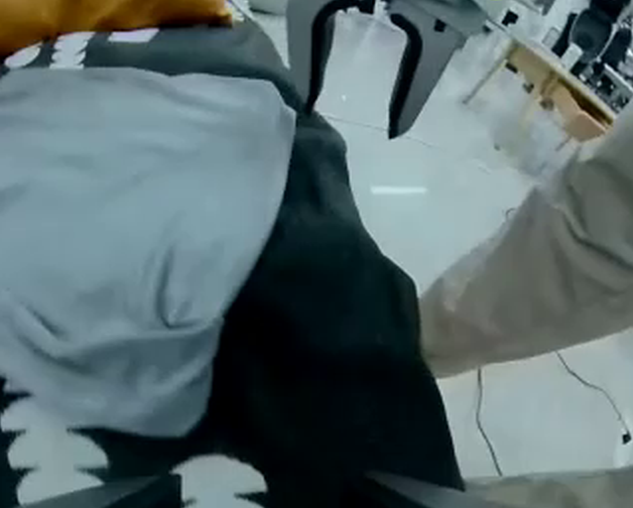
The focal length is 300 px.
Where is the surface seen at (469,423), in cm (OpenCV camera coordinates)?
(47.8, 47.7, 77.8)

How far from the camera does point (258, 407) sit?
16.5 centimetres

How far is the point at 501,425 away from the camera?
0.808m

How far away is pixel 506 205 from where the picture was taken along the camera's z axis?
1.316 meters

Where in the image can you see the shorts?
(98, 233)

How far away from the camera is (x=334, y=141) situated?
1.005 ft

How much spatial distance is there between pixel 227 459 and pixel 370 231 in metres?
0.816

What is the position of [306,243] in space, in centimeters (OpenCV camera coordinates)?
(-0.7, -0.8, 22.3)

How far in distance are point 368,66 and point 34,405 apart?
6.488ft

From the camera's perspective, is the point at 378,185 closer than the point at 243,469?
No

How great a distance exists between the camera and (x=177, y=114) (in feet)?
0.715

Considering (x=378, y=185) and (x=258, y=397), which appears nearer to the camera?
(x=258, y=397)

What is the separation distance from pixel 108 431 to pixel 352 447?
0.158 m

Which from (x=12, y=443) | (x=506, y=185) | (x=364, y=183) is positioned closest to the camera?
(x=12, y=443)

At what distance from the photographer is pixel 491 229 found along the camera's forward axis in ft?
3.805

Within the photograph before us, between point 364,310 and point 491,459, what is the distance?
0.921 metres

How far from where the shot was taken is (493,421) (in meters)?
0.808

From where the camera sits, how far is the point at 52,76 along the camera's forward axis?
20.6cm
